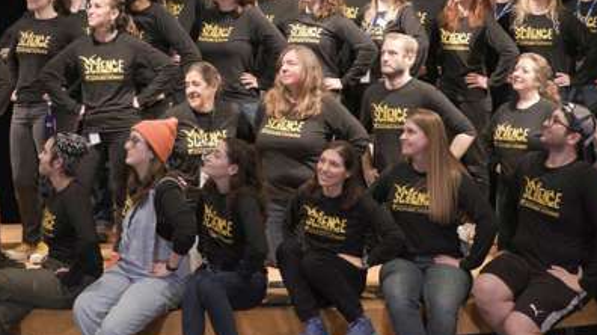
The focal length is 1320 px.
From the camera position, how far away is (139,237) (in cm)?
528

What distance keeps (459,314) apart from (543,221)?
0.50m

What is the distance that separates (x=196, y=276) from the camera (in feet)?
16.9

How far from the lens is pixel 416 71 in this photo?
21.5 feet

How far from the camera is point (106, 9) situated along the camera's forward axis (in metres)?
6.33

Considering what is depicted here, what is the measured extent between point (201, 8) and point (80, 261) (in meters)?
1.95

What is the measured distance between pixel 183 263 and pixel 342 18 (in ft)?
6.32

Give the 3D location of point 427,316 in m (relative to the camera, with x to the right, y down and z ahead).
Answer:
(0.51, 0.58, 5.22)

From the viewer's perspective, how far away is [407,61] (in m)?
6.02

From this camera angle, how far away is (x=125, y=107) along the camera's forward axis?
648 centimetres

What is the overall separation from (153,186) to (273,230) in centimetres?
91

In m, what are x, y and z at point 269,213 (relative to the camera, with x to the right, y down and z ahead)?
(-0.13, 0.21, 6.03)

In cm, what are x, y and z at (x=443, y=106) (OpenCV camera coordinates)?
(66, -28, 601)

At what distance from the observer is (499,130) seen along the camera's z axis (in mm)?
6135

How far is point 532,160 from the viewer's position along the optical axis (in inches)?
209

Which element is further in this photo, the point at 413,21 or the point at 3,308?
the point at 413,21

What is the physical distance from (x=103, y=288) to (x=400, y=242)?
1.19 m

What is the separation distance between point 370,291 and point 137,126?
4.11 ft

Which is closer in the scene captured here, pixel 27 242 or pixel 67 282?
pixel 67 282

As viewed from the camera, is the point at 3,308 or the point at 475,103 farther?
the point at 475,103

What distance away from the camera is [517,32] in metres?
6.91
